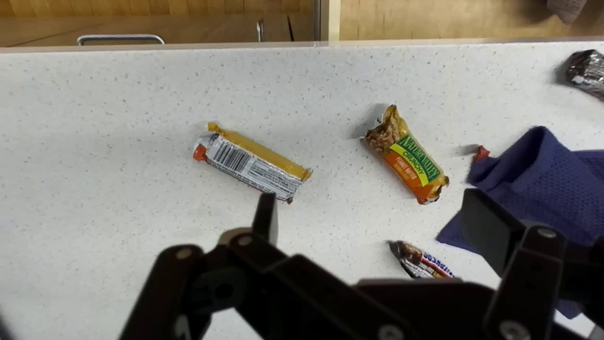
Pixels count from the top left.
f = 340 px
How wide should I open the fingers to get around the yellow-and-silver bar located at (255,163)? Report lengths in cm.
4.3 cm
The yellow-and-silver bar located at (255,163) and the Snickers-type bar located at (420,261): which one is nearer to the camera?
The yellow-and-silver bar
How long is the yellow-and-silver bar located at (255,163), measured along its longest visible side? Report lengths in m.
0.117 m
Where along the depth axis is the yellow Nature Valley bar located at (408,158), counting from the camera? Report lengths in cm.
36.1 cm
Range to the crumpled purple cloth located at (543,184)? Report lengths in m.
0.370 m
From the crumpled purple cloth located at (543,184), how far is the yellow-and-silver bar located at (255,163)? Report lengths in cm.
30.8 cm
